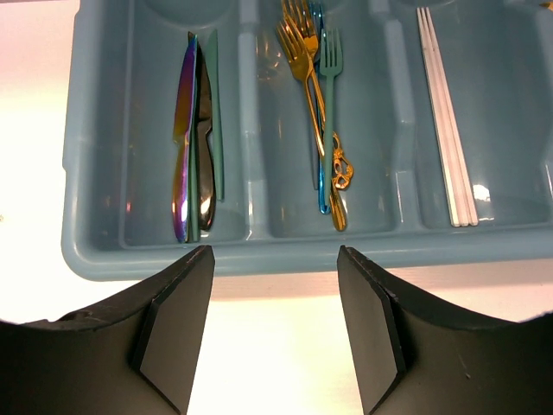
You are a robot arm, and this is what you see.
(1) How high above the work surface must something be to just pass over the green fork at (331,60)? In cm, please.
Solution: Its top is 1.8 cm up.
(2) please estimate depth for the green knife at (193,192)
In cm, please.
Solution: 32.1 cm, roughly.
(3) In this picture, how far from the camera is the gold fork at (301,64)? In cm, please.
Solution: The camera is 33.5 cm from the gold fork at (301,64).
